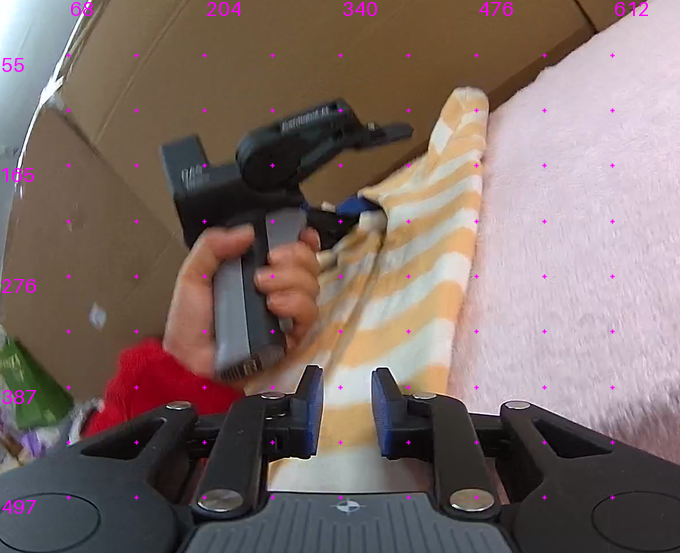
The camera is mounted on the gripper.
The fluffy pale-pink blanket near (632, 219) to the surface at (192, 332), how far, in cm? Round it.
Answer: ~23cm
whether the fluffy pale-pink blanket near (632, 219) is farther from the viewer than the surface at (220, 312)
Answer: nope
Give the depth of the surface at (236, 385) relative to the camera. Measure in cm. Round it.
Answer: ~24cm
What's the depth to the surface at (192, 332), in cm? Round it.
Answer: ~24cm
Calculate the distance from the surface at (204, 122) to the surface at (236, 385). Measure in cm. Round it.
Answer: ~39cm
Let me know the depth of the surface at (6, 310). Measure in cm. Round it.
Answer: ~85cm
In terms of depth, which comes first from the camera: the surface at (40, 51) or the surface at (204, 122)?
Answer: the surface at (204, 122)
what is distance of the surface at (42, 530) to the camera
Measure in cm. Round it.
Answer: ~4cm
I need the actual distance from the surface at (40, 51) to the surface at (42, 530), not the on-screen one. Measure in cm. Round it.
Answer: ~200cm
